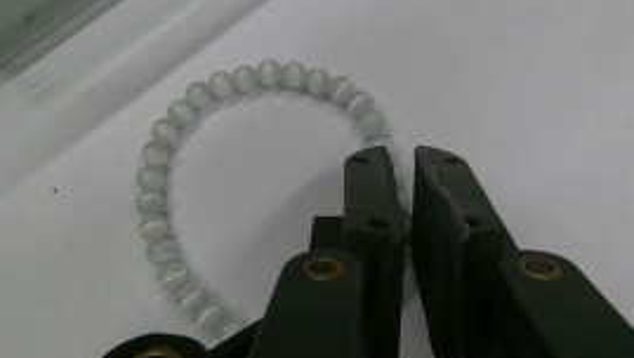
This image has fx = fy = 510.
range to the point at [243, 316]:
4.3 inches.
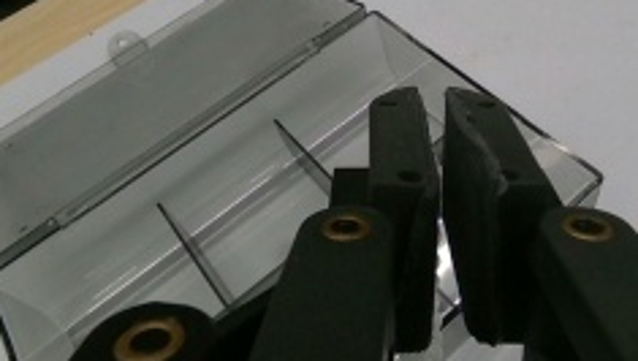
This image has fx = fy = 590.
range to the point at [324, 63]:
10.2 inches.
